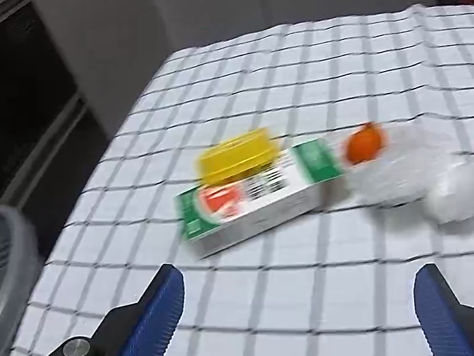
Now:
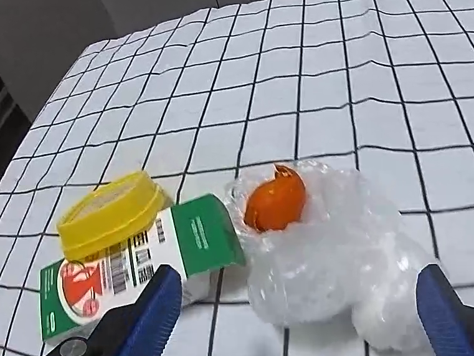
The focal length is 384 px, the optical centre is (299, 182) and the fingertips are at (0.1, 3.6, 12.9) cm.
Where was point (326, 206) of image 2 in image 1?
[400, 145]
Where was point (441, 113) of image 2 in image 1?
out of view
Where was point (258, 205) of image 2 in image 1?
[351, 147]
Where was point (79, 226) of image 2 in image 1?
[216, 159]
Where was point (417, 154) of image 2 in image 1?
[462, 119]
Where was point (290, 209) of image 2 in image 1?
[375, 147]
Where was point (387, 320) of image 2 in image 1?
[450, 194]
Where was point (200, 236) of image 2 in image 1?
[319, 160]
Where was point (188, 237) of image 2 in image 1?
[311, 161]
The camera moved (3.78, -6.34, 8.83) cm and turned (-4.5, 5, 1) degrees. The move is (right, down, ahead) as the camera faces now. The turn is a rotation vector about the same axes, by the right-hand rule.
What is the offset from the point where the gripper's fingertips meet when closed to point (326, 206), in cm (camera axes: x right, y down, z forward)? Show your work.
Match in image 1: (400, 145)
Lens distortion: small
With the camera's turn undone = (400, 145) rotated by (4.5, -5, -1) degrees = (365, 114)
Disparity in y = 114 - 206 = -92 px
Pixels from centre = 114 - 182 = -68 px
Depth = (focal length × move down - pixels from centre × move ahead) / disparity = (384 × (-6.34) - (-68) × 8.83) / (-92) = (-2434.56 - (-600.44)) / (-92) = -1834.12 / (-92) = 19.9 cm
Right of the camera = (x - centre x) × depth / focal length = (326 - 299) × 19.9 / 384 = 1.4 cm
Down from the camera = (y - centre y) × depth / focal length = (206 - 182) × 19.9 / 384 = 1.2 cm
Offset = (right, down, depth) - fingertips = (1.4, 1.2, 19.9) - (0.1, 3.6, 12.9) = (1.3, -2.4, 7.0) cm
Would closing now pinch that exact spot? no
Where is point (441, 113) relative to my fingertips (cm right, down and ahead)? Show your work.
Match in image 1: out of view, so can't triangulate
Depth ≈ 24.9 cm
Right of the camera ≈ 9.9 cm
Down from the camera ≈ -4.7 cm
Offset = (right, down, depth) - fingertips = (9.9, -4.7, 24.9) - (0.1, 3.6, 12.9) = (9.8, -8.3, 12.0) cm
Would closing now pinch that exact spot? no
